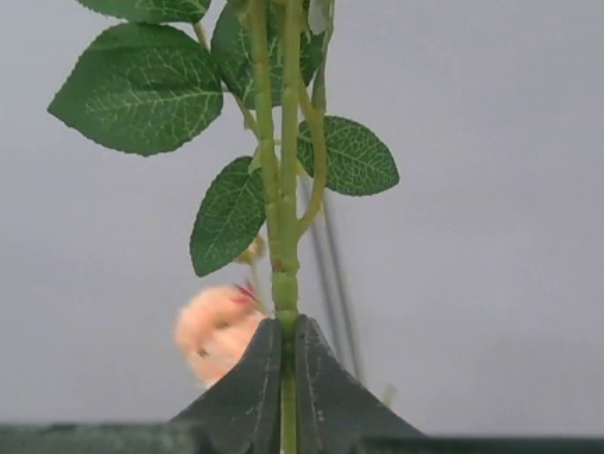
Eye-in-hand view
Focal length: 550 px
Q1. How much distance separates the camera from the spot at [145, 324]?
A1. ~60.4 centimeters

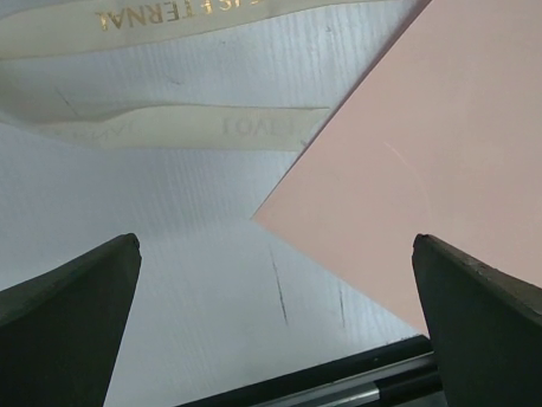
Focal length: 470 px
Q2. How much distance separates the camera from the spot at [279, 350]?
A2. ~32.6 centimeters

